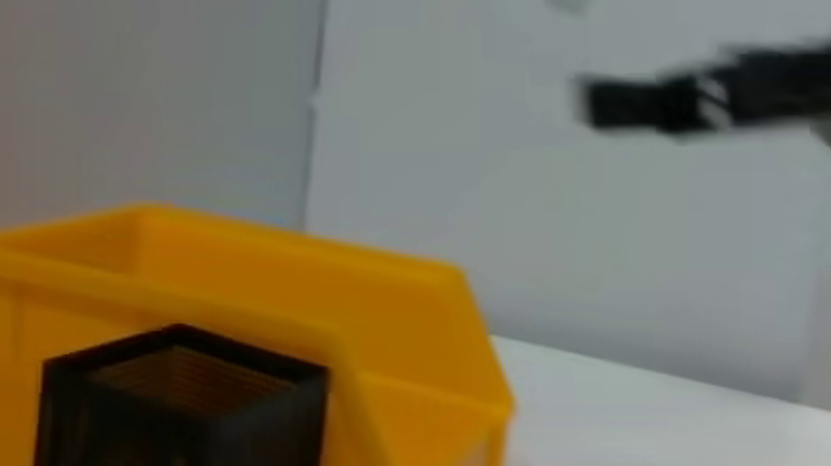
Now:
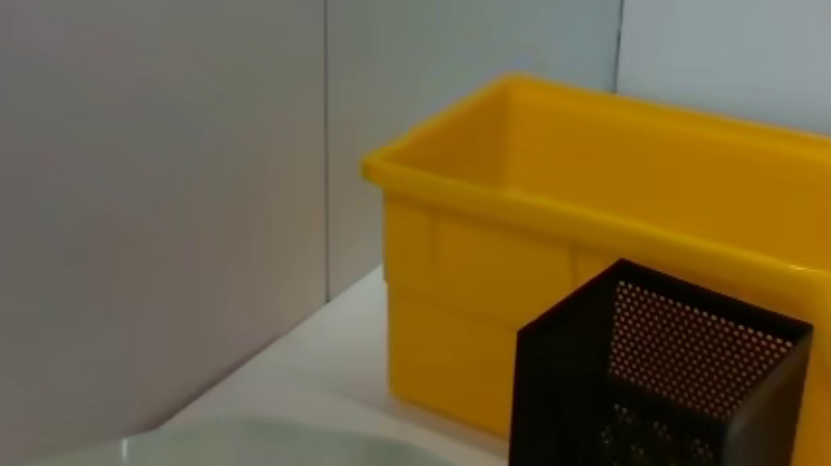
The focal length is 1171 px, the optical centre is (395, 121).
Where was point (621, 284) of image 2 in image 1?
[180, 349]
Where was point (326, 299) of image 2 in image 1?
out of view
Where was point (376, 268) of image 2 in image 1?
out of view
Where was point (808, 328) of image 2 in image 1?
[324, 371]
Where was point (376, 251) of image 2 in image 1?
hidden
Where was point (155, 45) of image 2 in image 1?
out of view
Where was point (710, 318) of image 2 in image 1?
[248, 374]
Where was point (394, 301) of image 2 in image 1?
out of view
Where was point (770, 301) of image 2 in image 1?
[301, 355]
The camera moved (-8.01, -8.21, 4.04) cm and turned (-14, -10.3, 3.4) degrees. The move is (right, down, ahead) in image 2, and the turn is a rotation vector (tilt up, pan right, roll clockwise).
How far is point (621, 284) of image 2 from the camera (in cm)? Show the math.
Match in image 1: (180, 349)
Lens distortion: small
Without the rotation = (180, 349) rotated by (14, 10.3, -3.4) degrees = (401, 64)
Parallax in x = 401 - 621 = -220 px
Pixels from centre = 401 - 395 = 6 px
Depth = (focal length · move right - pixels from centre · move ahead) / parallax = (1171 · (-8.01) - 6 · 4.04) / (-220) = (-9379.71 - 24.24) / (-220) = -9403.95 / (-220) = 42.7 cm
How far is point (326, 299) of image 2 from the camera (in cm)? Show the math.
Match in image 1: out of view, so can't triangulate
Depth by eye ≈ 61.2 cm
